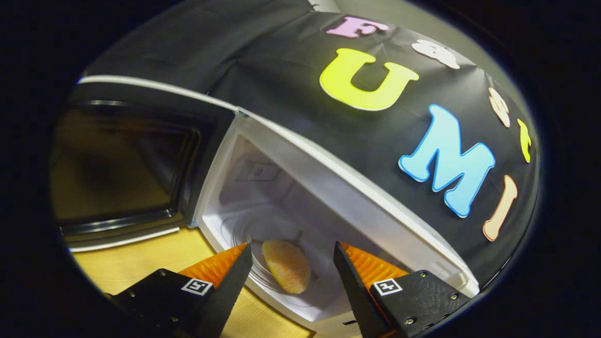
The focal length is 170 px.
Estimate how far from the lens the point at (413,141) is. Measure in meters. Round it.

0.41 m.

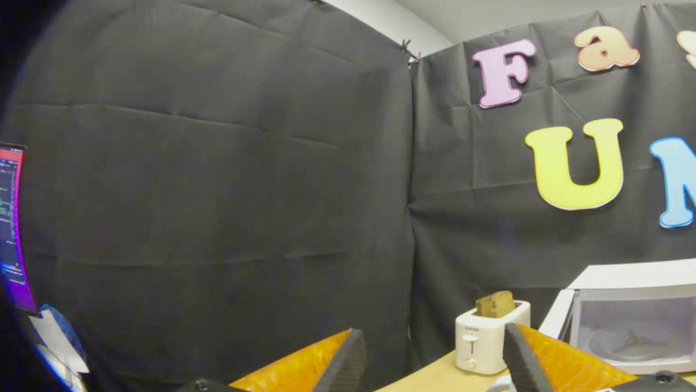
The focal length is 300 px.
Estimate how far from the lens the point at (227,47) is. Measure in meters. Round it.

0.79 m.

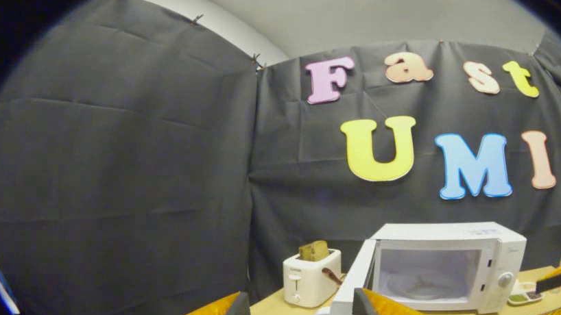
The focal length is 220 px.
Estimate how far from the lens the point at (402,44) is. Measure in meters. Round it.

1.05 m.

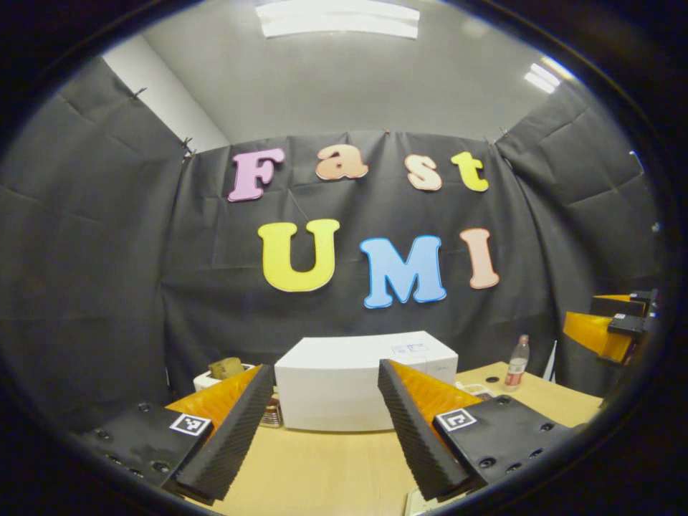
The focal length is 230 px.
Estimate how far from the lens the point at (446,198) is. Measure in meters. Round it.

1.07 m.

